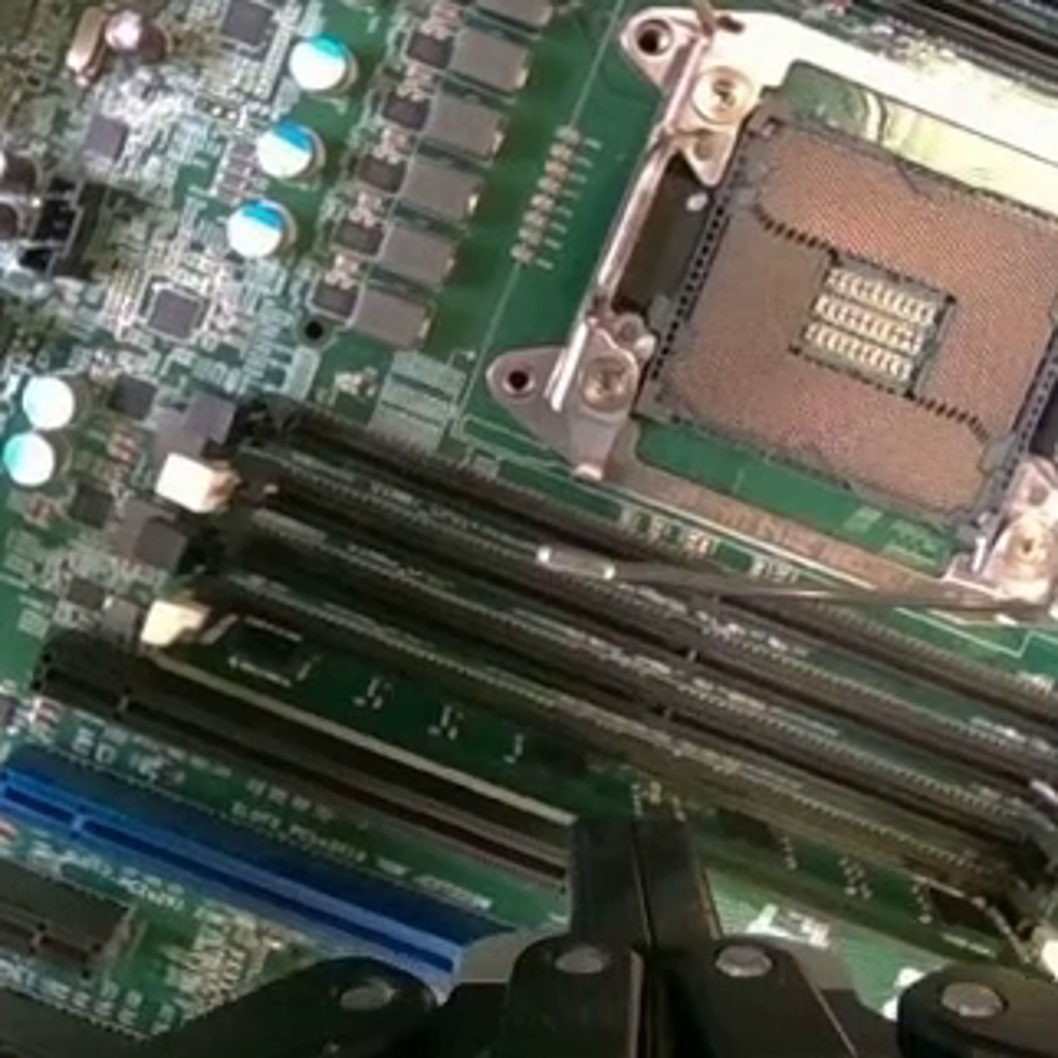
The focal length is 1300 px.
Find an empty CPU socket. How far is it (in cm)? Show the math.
Location: (872, 317)
Opposite edges: (694, 253), (1050, 388)
Size in the image = sqrt((1050 - 694)^2 + (388 - 253)^2) = 381 px
Physical size ≈ 5.9 cm
Depth = focal length * physical size / size in the image = 1300 * 5.9 / 381 = 20.1 cm
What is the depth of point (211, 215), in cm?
20.2
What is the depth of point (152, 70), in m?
0.200
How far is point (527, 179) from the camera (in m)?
0.200
